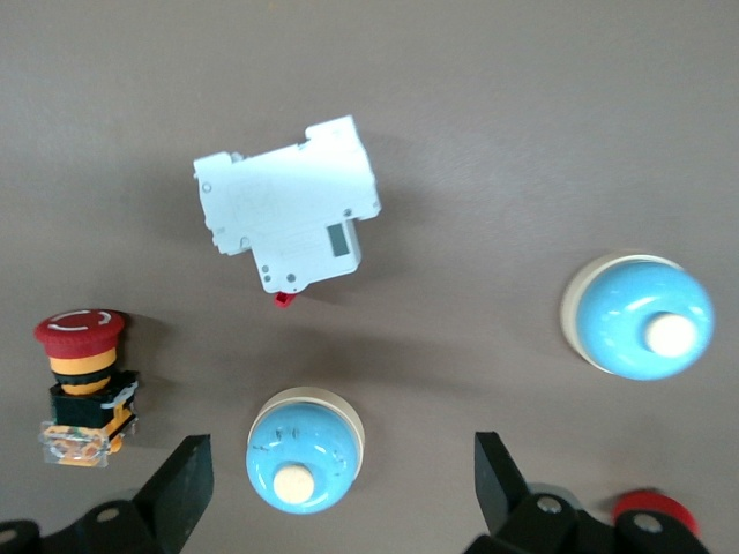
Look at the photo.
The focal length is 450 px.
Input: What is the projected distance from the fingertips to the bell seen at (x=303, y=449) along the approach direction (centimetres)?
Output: about 5.2 centimetres
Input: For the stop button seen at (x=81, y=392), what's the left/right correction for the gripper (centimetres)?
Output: 13.7 centimetres to the left
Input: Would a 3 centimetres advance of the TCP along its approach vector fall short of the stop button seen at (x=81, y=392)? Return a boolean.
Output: true
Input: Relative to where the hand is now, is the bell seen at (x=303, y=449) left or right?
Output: left
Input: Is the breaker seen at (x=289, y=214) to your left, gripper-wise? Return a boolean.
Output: true
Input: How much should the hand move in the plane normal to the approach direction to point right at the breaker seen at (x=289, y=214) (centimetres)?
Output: 2.5 centimetres to the left and 8.4 centimetres up
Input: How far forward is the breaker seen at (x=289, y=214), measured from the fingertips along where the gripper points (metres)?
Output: about 0.044 metres
